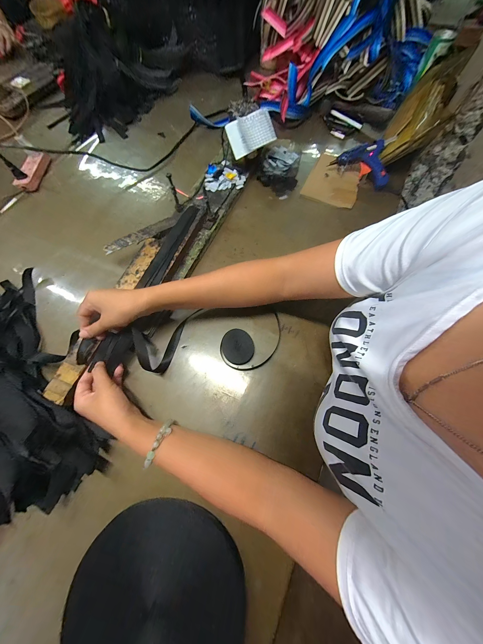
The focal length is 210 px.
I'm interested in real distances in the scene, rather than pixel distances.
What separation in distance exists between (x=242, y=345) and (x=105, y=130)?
779mm

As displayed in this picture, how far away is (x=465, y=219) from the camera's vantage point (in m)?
0.165

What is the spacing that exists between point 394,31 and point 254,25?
0.432 meters

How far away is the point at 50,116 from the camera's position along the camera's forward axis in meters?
0.668

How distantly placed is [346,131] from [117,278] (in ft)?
2.410

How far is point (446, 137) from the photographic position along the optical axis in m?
0.445

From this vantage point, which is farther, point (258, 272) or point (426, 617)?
point (258, 272)

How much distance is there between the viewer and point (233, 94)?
2.380 ft

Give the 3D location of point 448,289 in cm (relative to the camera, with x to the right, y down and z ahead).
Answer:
(16.9, -2.6, 16.9)

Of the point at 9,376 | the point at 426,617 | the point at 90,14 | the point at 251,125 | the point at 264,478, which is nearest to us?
the point at 426,617

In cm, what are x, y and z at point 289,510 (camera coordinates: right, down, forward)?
(5.2, 20.5, 22.6)

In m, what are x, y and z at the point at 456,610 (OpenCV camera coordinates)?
(0.125, 0.168, 0.121)

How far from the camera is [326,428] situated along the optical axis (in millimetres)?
244

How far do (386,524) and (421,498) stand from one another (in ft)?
0.122

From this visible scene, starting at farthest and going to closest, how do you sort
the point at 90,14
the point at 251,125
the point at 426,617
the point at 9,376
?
the point at 90,14, the point at 251,125, the point at 9,376, the point at 426,617

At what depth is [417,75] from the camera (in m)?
0.592

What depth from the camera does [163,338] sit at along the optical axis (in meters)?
0.382

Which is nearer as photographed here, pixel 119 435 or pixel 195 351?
pixel 119 435

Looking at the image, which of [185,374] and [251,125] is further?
[251,125]

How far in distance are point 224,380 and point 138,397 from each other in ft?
0.480

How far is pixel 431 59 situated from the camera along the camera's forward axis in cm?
56.6

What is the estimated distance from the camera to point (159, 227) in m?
0.421

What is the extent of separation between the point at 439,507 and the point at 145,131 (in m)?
0.964
